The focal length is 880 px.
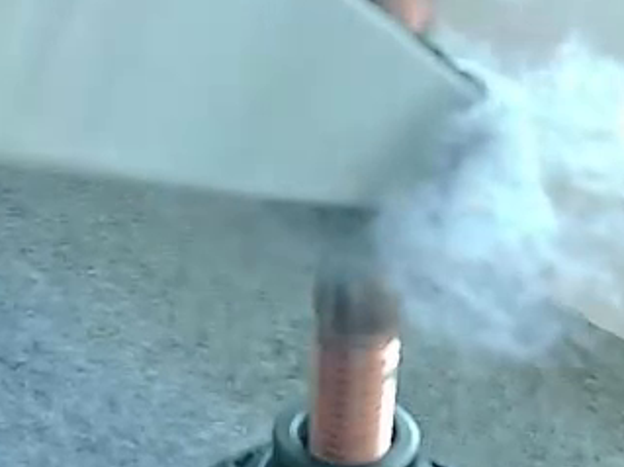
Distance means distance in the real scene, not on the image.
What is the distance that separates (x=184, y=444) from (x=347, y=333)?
0.853 feet

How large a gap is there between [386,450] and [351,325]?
0.017m

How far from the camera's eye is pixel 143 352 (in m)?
0.402

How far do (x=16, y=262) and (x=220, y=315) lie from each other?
10.6cm

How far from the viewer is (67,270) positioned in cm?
46.1

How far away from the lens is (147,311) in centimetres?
43.6

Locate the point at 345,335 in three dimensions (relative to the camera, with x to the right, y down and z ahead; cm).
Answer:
(0.4, 1.2, 10.2)

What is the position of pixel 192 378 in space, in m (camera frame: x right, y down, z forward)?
(-0.052, 0.064, 0.389)

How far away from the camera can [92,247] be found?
48.9 cm

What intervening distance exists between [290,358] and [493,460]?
0.108 m

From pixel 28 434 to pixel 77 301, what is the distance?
104mm

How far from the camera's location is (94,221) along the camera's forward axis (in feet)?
1.703

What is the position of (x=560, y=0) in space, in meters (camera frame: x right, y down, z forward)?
(0.138, -0.129, 0.493)

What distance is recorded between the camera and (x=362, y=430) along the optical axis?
4.02 inches

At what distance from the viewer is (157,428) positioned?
353mm

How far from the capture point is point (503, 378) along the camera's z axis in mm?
433

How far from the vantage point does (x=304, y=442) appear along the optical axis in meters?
0.108

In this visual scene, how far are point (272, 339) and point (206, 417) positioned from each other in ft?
0.246
